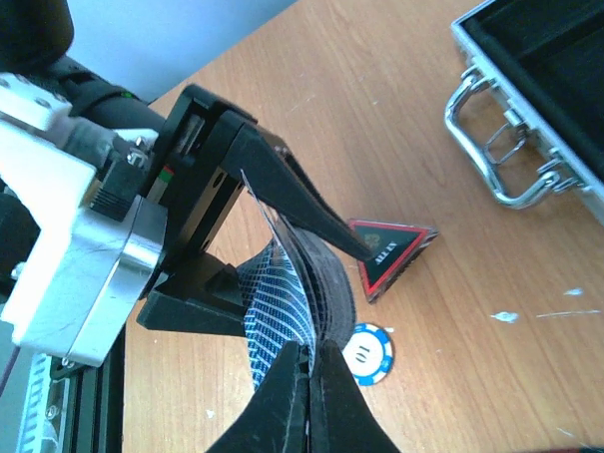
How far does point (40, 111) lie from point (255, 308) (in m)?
0.107

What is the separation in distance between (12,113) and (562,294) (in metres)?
0.258

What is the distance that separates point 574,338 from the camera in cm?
20.7

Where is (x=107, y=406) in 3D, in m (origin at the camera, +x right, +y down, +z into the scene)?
(-0.176, 0.163, 0.354)

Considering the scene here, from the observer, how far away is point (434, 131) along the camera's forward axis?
30.2 centimetres

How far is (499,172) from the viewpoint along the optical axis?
0.863 ft

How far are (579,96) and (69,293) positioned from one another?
30.1 cm

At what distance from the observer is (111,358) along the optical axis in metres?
0.376

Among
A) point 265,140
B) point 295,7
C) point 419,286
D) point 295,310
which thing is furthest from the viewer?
point 295,7

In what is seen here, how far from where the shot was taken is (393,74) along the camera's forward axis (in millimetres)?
345

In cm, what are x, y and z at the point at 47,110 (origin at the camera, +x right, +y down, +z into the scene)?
(-6.1, -2.8, 9.3)

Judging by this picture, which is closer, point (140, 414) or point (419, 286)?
point (419, 286)

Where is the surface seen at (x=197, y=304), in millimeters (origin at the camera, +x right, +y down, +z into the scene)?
(-45, 33, 168)

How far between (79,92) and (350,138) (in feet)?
0.735

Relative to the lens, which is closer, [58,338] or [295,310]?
[58,338]

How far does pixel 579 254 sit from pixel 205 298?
8.22 inches

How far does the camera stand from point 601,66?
0.249 metres

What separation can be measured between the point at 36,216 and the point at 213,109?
7.8 centimetres

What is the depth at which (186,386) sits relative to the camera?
1.062 ft

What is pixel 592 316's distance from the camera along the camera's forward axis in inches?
8.14

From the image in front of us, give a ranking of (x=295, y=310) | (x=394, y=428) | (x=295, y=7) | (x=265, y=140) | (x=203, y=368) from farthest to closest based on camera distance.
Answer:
(x=295, y=7) > (x=203, y=368) > (x=394, y=428) > (x=265, y=140) > (x=295, y=310)

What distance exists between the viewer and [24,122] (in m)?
0.093

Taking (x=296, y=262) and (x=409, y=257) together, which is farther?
(x=409, y=257)
